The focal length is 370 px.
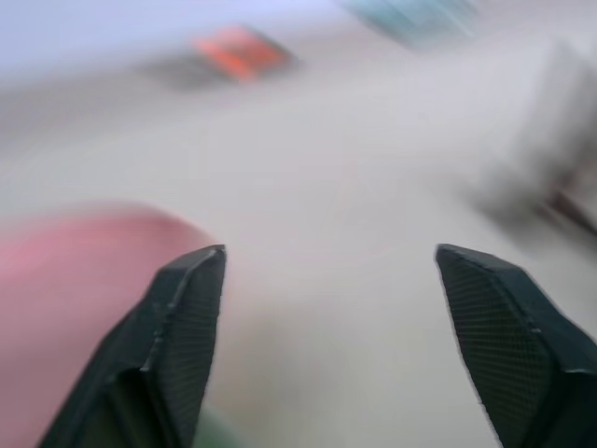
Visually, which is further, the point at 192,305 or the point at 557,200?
the point at 557,200

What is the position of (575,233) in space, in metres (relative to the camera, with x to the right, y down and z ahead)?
(0.161, 0.005, 0.213)

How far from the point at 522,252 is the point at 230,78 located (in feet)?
1.103

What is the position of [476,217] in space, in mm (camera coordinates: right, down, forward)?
(109, -5, 225)

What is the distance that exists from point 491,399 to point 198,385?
60 millimetres

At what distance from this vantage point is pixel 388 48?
44.3 centimetres

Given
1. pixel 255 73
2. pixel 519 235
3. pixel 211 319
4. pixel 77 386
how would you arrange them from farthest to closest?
pixel 255 73 → pixel 519 235 → pixel 211 319 → pixel 77 386

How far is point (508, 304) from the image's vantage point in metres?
0.069

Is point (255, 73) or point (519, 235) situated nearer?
point (519, 235)

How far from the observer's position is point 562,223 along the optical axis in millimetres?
218

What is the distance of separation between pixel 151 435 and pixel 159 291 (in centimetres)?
2.5

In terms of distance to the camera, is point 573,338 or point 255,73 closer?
point 573,338

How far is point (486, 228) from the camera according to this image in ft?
0.714

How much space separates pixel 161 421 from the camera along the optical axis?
62 mm

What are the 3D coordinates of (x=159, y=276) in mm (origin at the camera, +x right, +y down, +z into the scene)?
(-29, 11, 75)

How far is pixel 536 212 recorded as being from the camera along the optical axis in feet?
0.736

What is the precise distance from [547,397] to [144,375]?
0.066m

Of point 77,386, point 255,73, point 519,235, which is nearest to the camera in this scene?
point 77,386

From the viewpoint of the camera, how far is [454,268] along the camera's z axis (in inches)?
3.64

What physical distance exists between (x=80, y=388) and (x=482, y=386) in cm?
7.8

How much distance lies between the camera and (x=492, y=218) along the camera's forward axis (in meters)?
0.223

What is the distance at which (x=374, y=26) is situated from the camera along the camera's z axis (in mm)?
508
